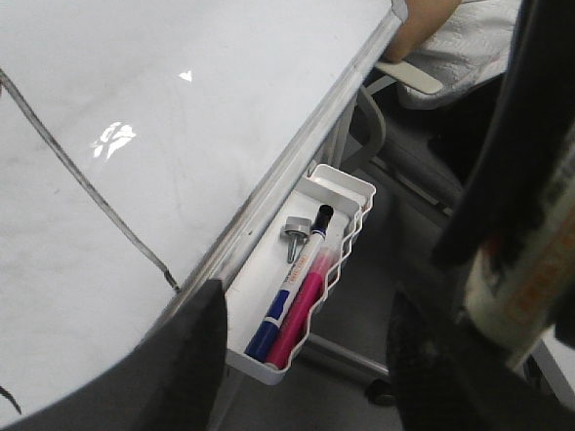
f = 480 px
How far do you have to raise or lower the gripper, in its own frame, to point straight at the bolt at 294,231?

down 0.143 metres

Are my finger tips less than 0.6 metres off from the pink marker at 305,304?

yes

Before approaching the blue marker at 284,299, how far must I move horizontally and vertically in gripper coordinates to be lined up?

left 0.021 metres, down 0.175 metres

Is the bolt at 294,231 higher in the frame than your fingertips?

yes

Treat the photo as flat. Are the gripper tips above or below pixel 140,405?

above

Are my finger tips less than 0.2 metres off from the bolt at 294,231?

no

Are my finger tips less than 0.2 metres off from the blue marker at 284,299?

no

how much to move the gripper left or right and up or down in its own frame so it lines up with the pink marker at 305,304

left 0.003 metres, down 0.179 metres

